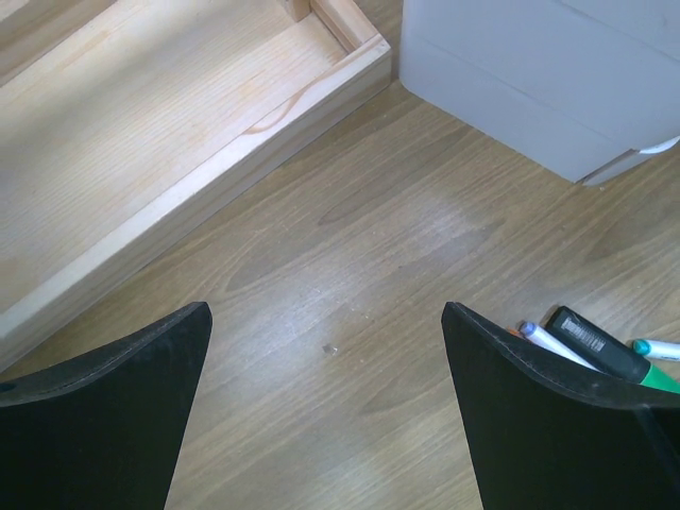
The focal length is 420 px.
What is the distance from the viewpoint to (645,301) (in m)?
0.323

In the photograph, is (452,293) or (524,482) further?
(452,293)

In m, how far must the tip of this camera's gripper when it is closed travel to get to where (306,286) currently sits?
0.198

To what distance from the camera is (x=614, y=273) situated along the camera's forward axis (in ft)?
1.073

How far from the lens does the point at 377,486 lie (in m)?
0.326

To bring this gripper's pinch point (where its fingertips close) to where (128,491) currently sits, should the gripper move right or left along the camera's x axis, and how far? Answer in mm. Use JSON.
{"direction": "left", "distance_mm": 43}

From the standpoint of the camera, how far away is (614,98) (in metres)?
0.231

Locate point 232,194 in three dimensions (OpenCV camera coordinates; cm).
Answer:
(-9.3, -5.5, 34.9)

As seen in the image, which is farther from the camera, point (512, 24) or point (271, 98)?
point (271, 98)

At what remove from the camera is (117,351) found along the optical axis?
0.098 metres

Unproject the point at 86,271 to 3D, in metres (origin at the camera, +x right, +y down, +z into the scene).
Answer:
(-0.192, 0.008, 0.308)

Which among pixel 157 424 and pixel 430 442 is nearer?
pixel 157 424

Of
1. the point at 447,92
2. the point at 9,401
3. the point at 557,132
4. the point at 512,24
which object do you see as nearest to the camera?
the point at 9,401

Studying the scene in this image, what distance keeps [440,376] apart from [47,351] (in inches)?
13.28

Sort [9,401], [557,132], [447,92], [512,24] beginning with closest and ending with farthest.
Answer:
[9,401]
[512,24]
[557,132]
[447,92]

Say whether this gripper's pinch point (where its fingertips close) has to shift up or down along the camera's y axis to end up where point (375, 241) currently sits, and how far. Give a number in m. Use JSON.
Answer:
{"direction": "up", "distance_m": 0.034}

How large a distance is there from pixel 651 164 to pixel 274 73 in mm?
322

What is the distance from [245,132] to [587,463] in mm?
296

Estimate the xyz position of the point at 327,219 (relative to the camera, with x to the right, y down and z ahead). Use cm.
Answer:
(-1.3, -3.4, 35.0)

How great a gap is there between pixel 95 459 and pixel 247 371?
0.269 metres

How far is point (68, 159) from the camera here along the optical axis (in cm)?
37.0

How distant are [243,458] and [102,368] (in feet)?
0.941

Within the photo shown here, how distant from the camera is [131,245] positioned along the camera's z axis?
1.028ft

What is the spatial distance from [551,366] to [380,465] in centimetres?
27.8

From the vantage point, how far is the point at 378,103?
1.170ft

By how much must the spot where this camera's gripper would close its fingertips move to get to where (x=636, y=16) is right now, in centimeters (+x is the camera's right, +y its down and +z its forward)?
(13.6, -12.6, 3.2)

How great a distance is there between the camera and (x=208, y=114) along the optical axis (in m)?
0.363
